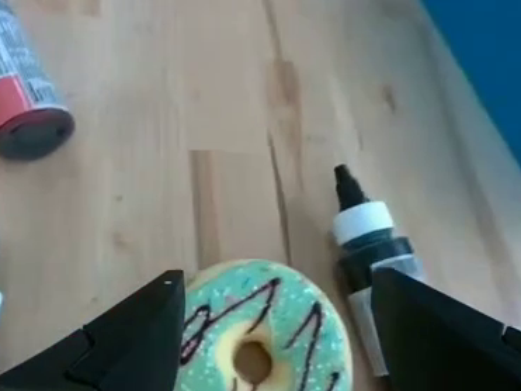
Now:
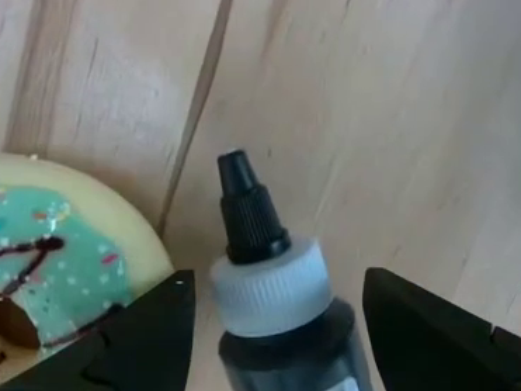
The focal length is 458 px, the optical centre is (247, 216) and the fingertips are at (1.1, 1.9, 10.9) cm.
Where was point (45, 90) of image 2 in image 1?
[212, 242]
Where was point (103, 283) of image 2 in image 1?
[306, 292]
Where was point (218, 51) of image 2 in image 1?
[284, 208]
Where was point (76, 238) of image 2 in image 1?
[285, 275]
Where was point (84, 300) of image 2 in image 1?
[301, 304]
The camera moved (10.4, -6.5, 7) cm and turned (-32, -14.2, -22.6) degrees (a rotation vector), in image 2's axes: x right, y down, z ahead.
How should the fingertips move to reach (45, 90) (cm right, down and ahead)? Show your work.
Same point in image 1: (212, 242)
Lens distortion: small
With the camera's turn undone = (212, 242) rotated by (32, 14.2, 22.6) degrees = (378, -24)
Disparity in x = 378 - 45 = 333 px
Pixels from centre = 378 - 247 = 131 px
Depth = (focal length * move right - pixels from centre * move ahead) / disparity = (458 * 10.4 - 131 * 7) / 333 = (4763.2 - 917) / 333 = 3846.2 / 333 = 11.6 cm
Right of the camera = (x - centre x) * depth / focal length = (45 - 247) * 11.6 / 458 = -5.1 cm
Down from the camera = (y - centre y) * depth / focal length = (90 - 216) * 11.6 / 458 = -3.2 cm
From the fingertips = (right, down, depth) - fingertips = (-5.1, -3.2, 11.6) - (1.1, 1.9, 10.9) = (-6.2, -5.1, 0.7) cm
Between the fingers? no
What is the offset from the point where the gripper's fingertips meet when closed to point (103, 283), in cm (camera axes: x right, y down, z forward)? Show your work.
Same point in image 1: (306, 292)
Lens distortion: small
With the camera's turn undone = (306, 292) rotated by (32, 14.2, 22.6) degrees = (450, 73)
Disparity in x = 450 - 103 = 347 px
Pixels from centre = 450 - 247 = 203 px
Depth = (focal length * move right - pixels from centre * move ahead) / disparity = (458 * 10.4 - 203 * 7) / 347 = (4763.2 - 1421) / 347 = 3342.2 / 347 = 9.6 cm
Right of the camera = (x - centre x) * depth / focal length = (103 - 247) * 9.6 / 458 = -3.0 cm
Down from the camera = (y - centre y) * depth / focal length = (283 - 216) * 9.6 / 458 = 1.4 cm
From the fingertips = (right, down, depth) - fingertips = (-3.0, 1.4, 9.6) - (1.1, 1.9, 10.9) = (-4.1, -0.5, -1.3) cm
Between the fingers? maybe
